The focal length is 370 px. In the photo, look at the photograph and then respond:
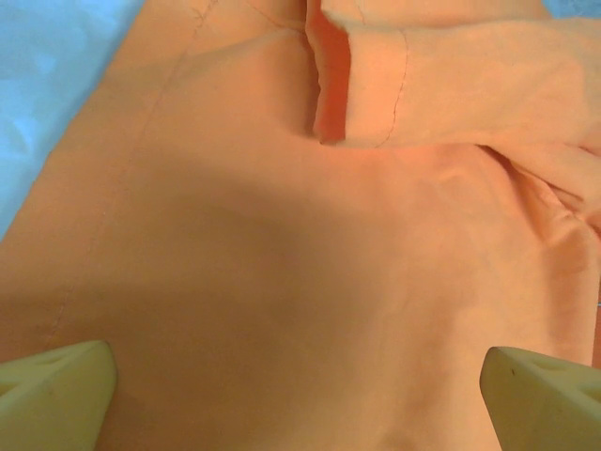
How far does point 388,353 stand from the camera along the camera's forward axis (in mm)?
146

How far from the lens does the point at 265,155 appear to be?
5.51 inches

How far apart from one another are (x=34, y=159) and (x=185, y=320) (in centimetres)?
6.3

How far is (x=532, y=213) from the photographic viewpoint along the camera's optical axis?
214 millimetres

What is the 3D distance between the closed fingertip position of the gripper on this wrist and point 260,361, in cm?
3.0

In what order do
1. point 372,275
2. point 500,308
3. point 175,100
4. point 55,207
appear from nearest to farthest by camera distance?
point 55,207, point 175,100, point 372,275, point 500,308

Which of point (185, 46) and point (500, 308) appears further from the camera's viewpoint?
point (500, 308)

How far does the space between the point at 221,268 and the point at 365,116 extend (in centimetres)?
7.2

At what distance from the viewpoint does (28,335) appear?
0.303 ft

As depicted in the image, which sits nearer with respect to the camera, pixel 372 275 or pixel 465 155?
pixel 372 275

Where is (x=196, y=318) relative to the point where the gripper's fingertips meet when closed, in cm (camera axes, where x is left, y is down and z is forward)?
(3.1, -0.7, 2.0)

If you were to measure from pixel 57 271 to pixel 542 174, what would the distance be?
22.7 centimetres

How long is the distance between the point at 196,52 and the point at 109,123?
4.5 centimetres

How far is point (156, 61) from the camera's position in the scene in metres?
0.128

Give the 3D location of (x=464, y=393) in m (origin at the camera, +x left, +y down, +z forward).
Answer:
(-0.073, 0.071, 0.157)

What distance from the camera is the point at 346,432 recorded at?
0.128 metres

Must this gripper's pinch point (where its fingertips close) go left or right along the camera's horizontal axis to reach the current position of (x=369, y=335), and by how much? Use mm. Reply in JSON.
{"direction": "right", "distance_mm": 28}

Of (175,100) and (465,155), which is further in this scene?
(465,155)

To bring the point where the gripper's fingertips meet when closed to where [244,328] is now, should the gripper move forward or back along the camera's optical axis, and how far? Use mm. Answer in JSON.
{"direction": "forward", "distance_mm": 26}

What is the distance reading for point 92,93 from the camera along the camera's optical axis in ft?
0.376

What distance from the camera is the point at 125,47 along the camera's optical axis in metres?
0.123

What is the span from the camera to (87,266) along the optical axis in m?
0.102

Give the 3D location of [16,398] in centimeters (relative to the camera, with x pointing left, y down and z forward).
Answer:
(4.9, 3.0, 6.4)

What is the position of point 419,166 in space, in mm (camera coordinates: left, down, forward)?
(-62, -31, 183)

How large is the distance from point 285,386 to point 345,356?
26 mm

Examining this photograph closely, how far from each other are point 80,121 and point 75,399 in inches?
3.07

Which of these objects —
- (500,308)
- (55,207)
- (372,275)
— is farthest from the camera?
(500,308)
